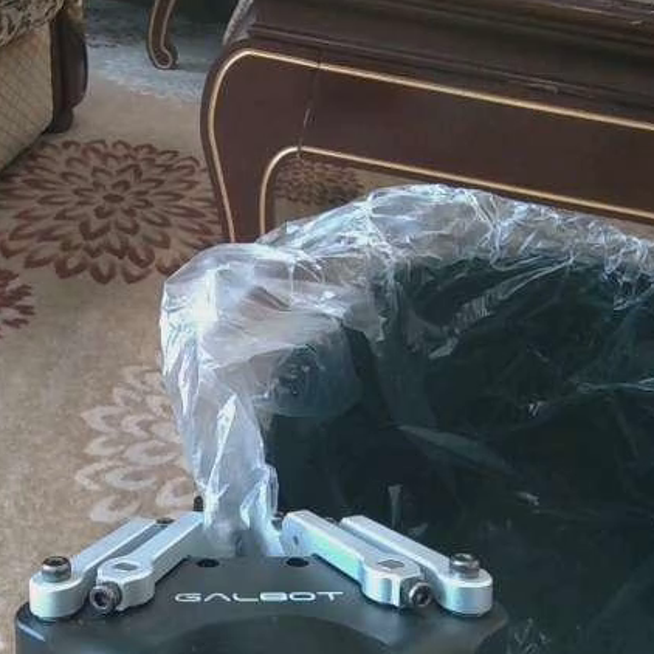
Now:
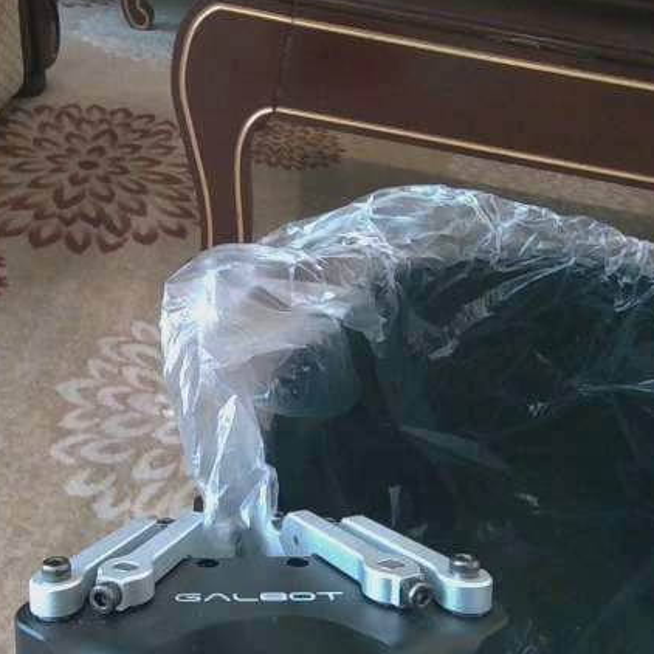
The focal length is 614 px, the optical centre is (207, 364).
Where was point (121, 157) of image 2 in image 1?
[145, 191]
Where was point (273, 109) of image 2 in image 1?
[298, 148]
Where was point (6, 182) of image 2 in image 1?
[35, 214]
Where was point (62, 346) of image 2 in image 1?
[88, 374]
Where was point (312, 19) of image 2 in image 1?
[337, 64]
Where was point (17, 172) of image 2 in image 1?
[45, 205]
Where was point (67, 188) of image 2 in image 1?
[93, 220]
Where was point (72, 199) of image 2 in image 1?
[97, 231]
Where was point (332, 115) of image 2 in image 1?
[355, 154]
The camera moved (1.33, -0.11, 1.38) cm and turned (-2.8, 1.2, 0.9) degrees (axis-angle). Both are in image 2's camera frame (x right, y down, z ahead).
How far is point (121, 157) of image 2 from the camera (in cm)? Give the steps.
In image 1: (145, 191)
Lens distortion: small
Corrected for the turn = (145, 191) rotated by (2.8, -1.2, -0.9) degrees = (128, 159)
Disparity in x = 128 - 121 = 7 px, too small to triangulate
Depth by eye ~ 123.0 cm
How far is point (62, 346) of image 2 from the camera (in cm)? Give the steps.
In image 1: (88, 374)
Lens distortion: small
Corrected for the turn = (88, 374) rotated by (2.8, -1.2, -0.9) degrees = (74, 346)
Disparity in x = 74 - 62 = 12 px
Pixels from centre = 74 - 207 = -133 px
Depth = (focal length * move right - pixels from centre * move ahead) / disparity = (614 * 1.33 - (-133) * 1.38) / 12 = (816.62 - (-183.54)) / 12 = 1000.16 / 12 = 83.3 cm
